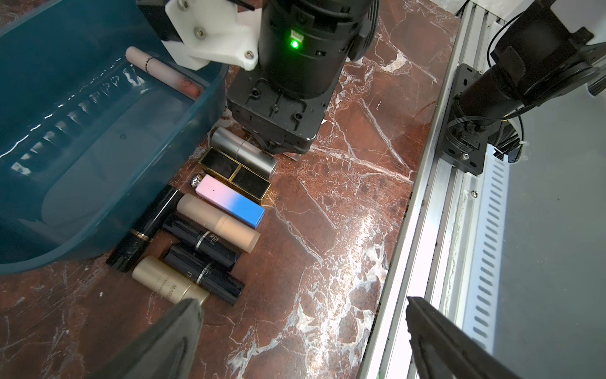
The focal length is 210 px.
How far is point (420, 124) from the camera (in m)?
0.326
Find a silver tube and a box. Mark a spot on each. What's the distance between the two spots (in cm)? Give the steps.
Silver tube: at (242, 151), depth ~ 23.4 cm
Box: at (82, 147), depth ~ 21.8 cm
Offset across the image ~ 16.1 cm
Depth offset = 23.4 - 21.8 = 1.6 cm
Distance = sqrt(offset across the image**2 + depth offset**2) = sqrt(16.1**2 + 1.6**2) = 16.2 cm
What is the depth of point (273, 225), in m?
0.235
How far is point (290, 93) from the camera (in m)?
0.145
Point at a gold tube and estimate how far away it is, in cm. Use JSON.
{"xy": [167, 282], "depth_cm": 18.2}
